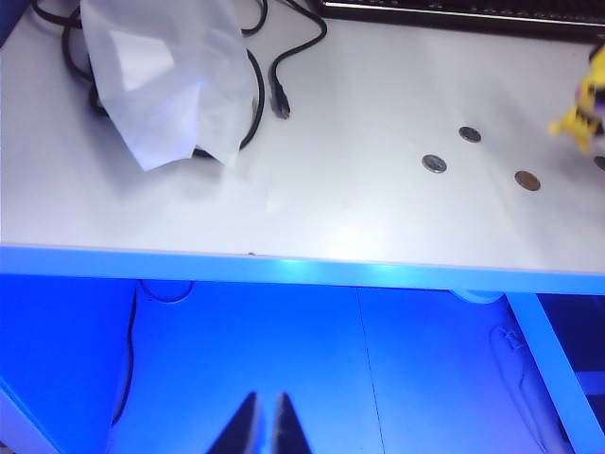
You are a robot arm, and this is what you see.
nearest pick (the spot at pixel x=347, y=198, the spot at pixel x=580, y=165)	The spot at pixel x=347, y=198
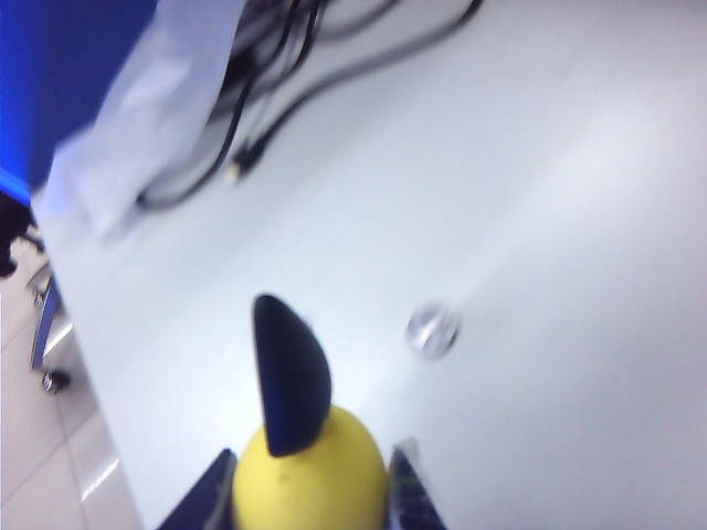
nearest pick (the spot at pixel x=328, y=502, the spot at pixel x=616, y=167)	The spot at pixel x=328, y=502
